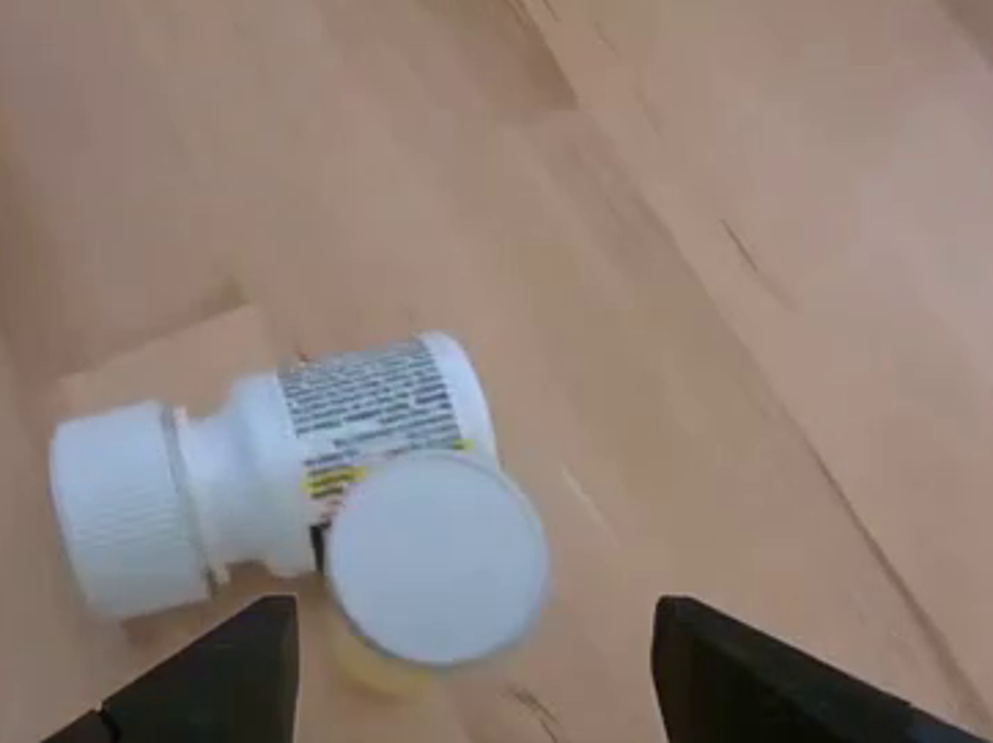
> Would the white bottle at (261,470) be close enough for the gripper if its fingertips can move just 0.073 m?
Yes
> To put the white bottle at (261,470) where the upright white-capped orange vial at (432,560) is, should it go right or left in the photo?
Right
> If the gripper has to get away from the upright white-capped orange vial at (432,560), which way should it move vertically in the image, down or up?
Down
